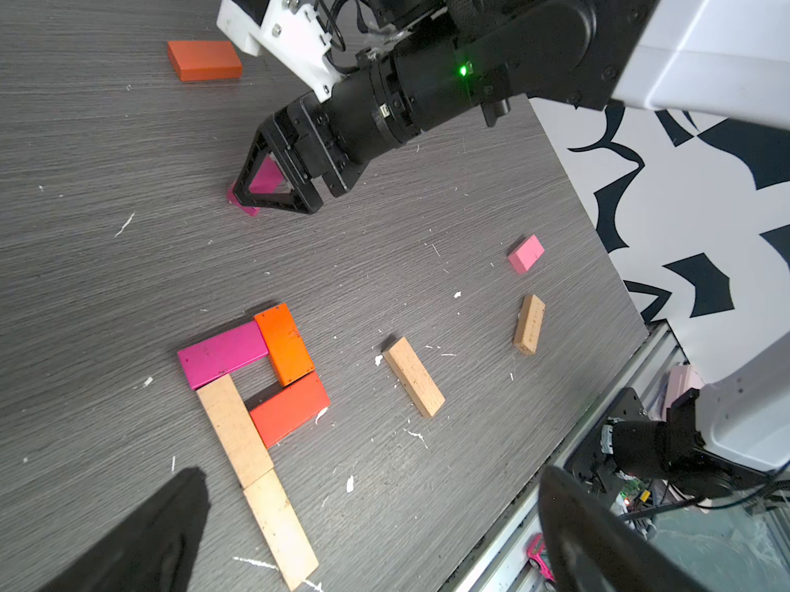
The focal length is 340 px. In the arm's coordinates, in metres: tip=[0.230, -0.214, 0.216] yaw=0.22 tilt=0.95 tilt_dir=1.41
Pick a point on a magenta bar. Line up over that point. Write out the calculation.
Magenta bar: at (223, 354)
Spot straight below the gripper: (247, 461)
Gap right in the image ≈ -0.027 m
Gap up in the image ≈ 0.071 m
Image right, in the arm's axes = (cos(yaw), sin(yaw)) = (cos(0.22), sin(0.22)) = (0.976, 0.218)
Image up, in the arm's axes = (-sin(yaw), cos(yaw)) = (-0.218, 0.976)
Move = gap right · image right + gap up · image up = -0.027 · (0.976, 0.218) + 0.071 · (-0.218, 0.976) = (-0.042, 0.063) m
Target = tip + move = (0.230, -0.214) + (-0.042, 0.063) = (0.188, -0.151) m
Length of the move = √((-0.042)² + 0.063²) = 0.076 m
Lined up already (within 0.02 m)? 0.076 ≥ 0.02, so no
